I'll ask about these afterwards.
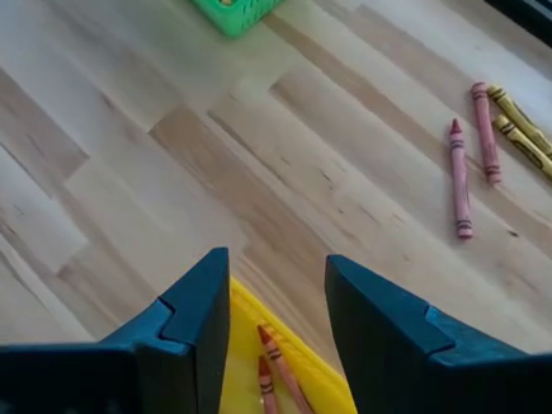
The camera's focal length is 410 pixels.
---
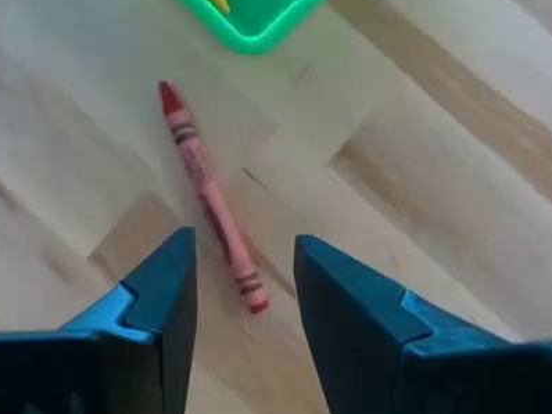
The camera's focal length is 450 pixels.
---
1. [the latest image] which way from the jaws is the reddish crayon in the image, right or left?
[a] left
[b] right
[a]
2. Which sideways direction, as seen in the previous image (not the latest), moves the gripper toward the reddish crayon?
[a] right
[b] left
[a]
